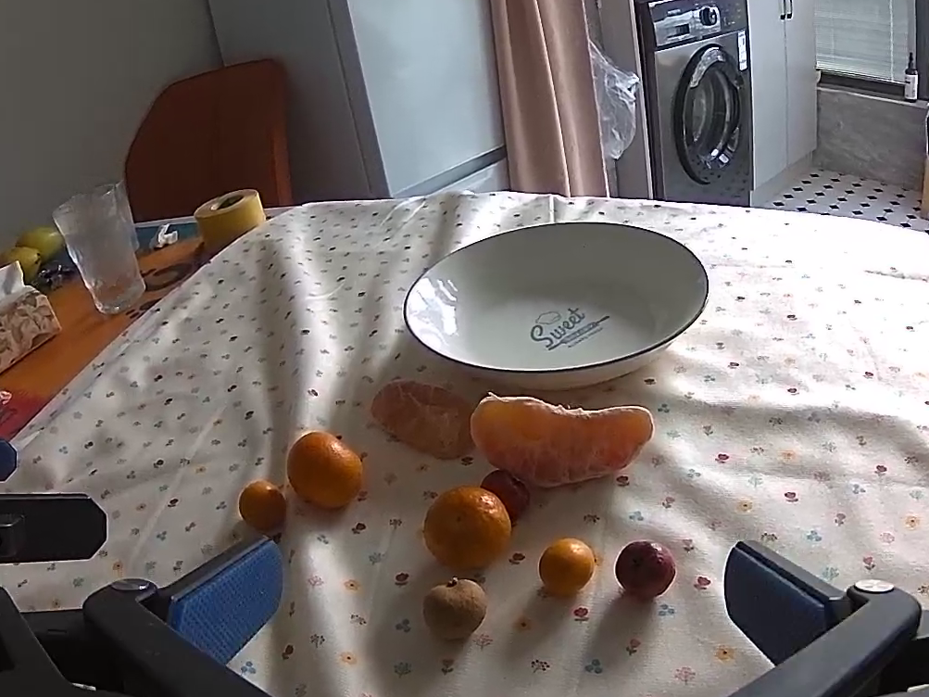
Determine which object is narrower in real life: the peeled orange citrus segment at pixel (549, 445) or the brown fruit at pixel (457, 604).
the brown fruit
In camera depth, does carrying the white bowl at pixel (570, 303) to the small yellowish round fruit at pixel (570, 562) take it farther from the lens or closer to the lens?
closer
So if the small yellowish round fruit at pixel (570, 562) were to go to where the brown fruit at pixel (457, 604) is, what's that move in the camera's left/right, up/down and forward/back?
left: 4.9 cm, down: 1.5 cm, back: 1.4 cm
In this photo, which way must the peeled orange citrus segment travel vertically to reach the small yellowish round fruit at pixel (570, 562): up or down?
down
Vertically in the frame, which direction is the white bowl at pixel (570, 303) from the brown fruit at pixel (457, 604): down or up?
up
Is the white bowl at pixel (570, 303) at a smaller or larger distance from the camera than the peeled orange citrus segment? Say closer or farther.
farther
